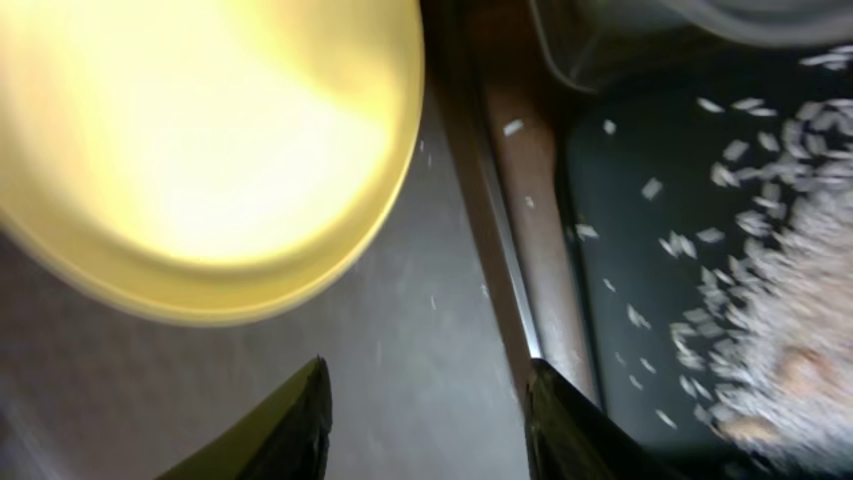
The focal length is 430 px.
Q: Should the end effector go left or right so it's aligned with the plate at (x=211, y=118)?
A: Left.
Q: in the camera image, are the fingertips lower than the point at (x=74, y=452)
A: No.
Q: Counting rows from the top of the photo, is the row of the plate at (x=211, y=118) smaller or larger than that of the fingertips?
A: Smaller.
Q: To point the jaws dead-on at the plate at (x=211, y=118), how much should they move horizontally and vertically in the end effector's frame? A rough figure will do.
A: 8 cm left / 4 cm up.
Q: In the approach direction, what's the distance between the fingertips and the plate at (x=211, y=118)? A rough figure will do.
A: ~10 cm.
